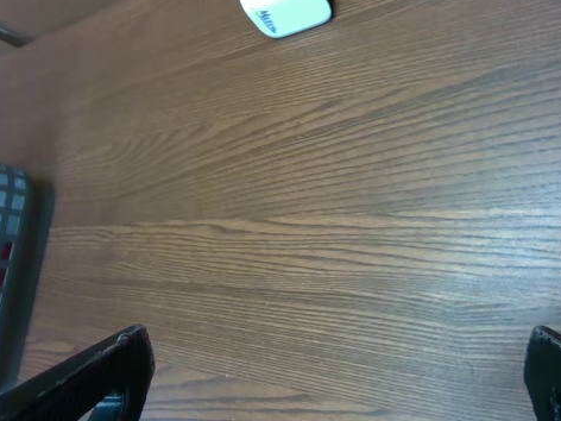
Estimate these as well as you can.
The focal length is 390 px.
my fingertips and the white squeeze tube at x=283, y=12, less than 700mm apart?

yep

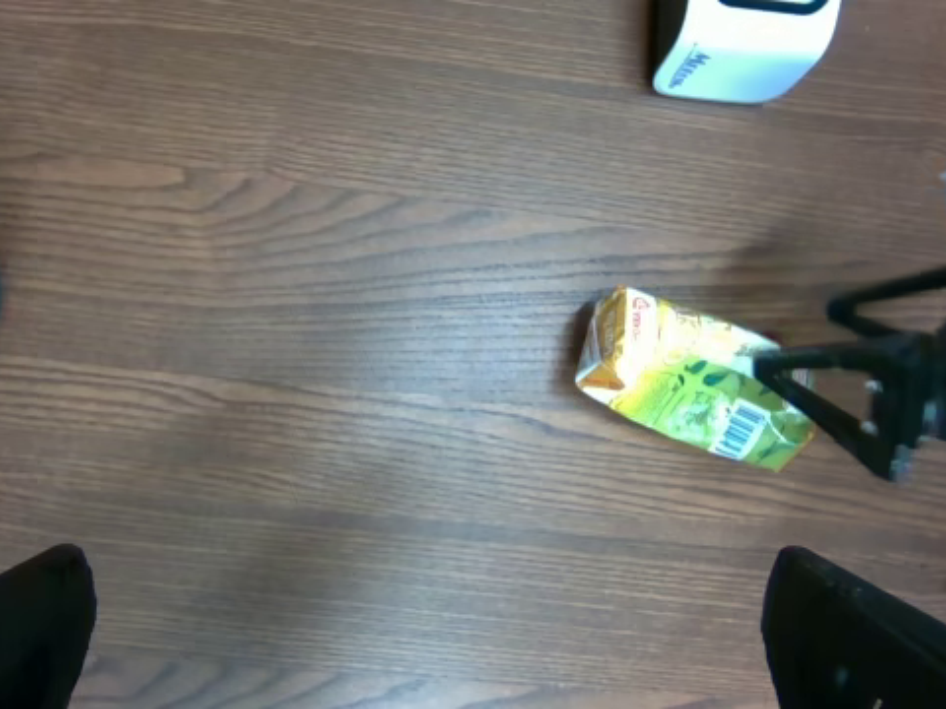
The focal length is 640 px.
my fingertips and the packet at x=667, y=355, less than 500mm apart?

yep

